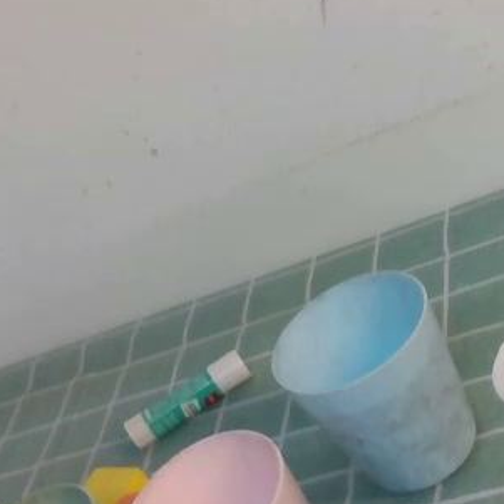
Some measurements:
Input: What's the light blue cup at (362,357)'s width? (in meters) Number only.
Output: 0.071
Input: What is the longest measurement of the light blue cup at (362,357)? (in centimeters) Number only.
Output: 10.6
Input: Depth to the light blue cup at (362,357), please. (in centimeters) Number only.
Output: 50.6
